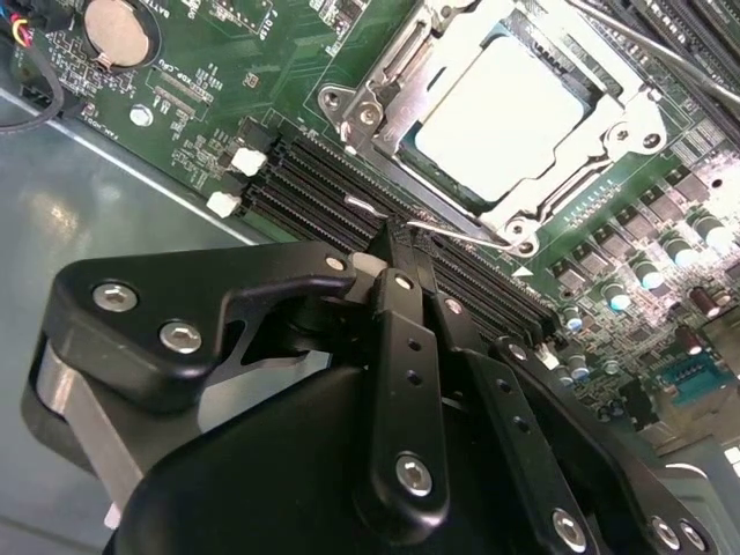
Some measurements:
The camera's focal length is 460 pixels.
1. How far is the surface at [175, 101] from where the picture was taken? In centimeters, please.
16.0cm
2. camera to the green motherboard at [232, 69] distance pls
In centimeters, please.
15.2cm
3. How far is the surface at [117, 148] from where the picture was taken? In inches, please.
6.7in
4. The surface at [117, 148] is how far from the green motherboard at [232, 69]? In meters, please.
0.056m
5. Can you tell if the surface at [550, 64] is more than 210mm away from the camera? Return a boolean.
false
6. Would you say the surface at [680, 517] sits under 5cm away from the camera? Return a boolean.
false
